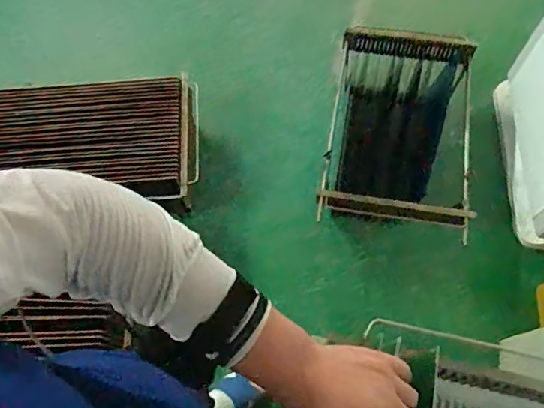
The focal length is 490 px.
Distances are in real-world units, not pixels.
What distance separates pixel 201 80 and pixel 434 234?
0.98 m

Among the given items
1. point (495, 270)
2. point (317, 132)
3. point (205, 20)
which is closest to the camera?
point (495, 270)

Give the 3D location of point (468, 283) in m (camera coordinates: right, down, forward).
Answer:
(0.596, 0.242, 1.484)

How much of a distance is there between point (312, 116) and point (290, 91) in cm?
14.0

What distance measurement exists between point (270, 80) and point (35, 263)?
1.56 m

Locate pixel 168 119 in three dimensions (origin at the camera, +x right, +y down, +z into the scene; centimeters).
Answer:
(-30.1, -24.6, 142.7)

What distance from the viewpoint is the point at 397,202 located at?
134.5 cm

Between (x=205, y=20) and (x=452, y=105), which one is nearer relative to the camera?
(x=452, y=105)

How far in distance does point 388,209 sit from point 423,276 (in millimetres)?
283

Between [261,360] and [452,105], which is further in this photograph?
[452,105]

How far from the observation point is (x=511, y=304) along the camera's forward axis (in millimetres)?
1427

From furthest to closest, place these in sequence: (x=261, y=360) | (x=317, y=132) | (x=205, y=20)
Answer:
(x=205, y=20) > (x=317, y=132) > (x=261, y=360)

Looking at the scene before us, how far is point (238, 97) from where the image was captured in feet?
5.81

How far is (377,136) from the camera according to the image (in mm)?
1630

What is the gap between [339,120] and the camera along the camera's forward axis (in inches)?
63.17

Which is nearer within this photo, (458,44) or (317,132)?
(458,44)

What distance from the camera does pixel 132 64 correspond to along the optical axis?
79.67 inches

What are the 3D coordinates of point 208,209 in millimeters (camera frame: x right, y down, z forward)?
(-207, 18, 1616)

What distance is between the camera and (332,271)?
4.996 ft

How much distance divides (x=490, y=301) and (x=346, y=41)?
0.92 m

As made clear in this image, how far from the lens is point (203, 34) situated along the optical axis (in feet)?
6.14

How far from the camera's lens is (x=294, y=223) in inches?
62.40

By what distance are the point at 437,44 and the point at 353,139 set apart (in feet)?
1.27
